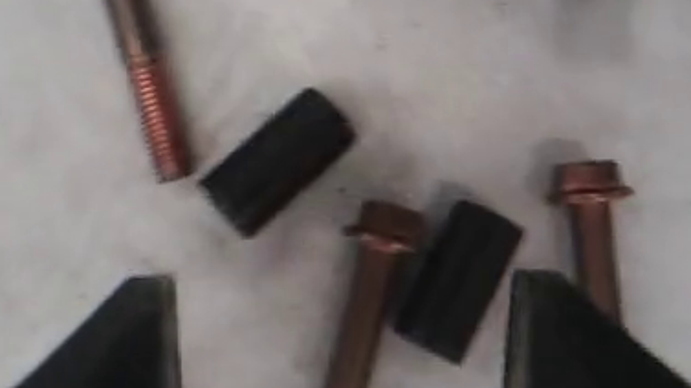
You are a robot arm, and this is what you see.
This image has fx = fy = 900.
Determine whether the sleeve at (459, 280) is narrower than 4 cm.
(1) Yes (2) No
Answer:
1
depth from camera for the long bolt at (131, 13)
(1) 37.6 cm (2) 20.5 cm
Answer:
2
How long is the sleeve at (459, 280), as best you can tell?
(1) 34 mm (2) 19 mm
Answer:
1
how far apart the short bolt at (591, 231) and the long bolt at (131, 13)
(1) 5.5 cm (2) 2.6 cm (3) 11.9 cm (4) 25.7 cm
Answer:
3
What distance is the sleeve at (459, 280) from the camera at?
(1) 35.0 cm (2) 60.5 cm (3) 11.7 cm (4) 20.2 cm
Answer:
4
